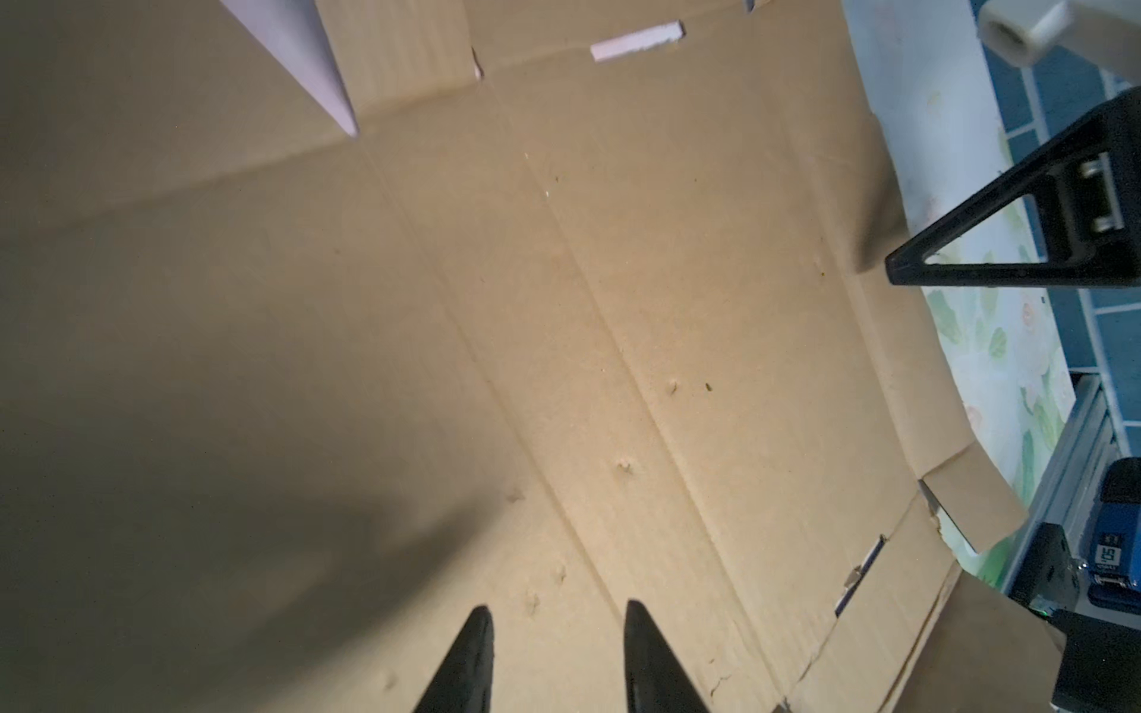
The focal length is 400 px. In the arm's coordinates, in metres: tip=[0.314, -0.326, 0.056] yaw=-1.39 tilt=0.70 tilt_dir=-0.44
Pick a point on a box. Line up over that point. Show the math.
Box: pixel (520, 355)
Where the gripper would land: (493, 566)
Offset right in the image ~ 0.009 m
Offset up in the image ~ 0.066 m
Image right, in the arm's axes = (cos(yaw), sin(yaw)) = (cos(-1.39), sin(-1.39)) = (0.180, -0.984)
Image up, in the arm's axes = (-sin(yaw), cos(yaw)) = (0.984, 0.180)
Move = offset right * image right + offset up * image up = 0.009 * (0.180, -0.984) + 0.066 * (0.984, 0.180) = (0.067, 0.003) m
Target = tip + move = (0.314, -0.326) + (0.067, 0.003) = (0.381, -0.323) m
Length of the move = sqrt(0.067**2 + 0.003**2) = 0.067 m
Lined up to begin with (within 0.02 m)? 0.067 >= 0.02, so no
